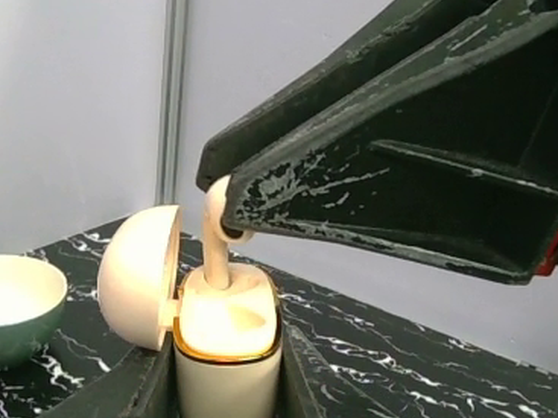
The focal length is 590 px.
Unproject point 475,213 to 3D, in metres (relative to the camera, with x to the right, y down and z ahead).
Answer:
(0.050, 0.001, 0.156)

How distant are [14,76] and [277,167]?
2.382 feet

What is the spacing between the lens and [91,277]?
0.801m

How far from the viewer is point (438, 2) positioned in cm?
15.5

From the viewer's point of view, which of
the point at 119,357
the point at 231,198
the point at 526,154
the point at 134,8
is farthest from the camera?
the point at 134,8

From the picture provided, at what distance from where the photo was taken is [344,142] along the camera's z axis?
0.442 ft

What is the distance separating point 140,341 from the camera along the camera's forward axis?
0.373ft

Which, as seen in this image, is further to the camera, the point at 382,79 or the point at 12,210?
the point at 12,210

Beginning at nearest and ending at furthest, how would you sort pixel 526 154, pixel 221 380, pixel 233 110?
pixel 221 380 < pixel 526 154 < pixel 233 110

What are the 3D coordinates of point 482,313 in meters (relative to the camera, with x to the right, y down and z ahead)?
(0.284, 0.148, 0.843)

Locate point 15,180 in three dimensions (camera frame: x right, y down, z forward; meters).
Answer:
(-0.363, -0.040, 0.796)

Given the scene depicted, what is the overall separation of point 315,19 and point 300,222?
0.770 meters

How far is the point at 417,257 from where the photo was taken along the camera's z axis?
0.149m

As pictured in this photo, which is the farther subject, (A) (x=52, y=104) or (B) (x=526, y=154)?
(A) (x=52, y=104)

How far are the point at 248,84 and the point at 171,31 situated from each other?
0.159m

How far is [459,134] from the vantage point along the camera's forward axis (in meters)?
0.144

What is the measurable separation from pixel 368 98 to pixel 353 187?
0.068 ft

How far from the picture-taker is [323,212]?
0.461 feet

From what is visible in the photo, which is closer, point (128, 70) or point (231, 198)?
point (231, 198)

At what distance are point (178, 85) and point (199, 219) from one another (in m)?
0.230

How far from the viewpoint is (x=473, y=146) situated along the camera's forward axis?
0.147 meters

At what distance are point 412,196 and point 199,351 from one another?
6.7 cm

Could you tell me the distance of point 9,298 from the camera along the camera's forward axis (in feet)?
2.115
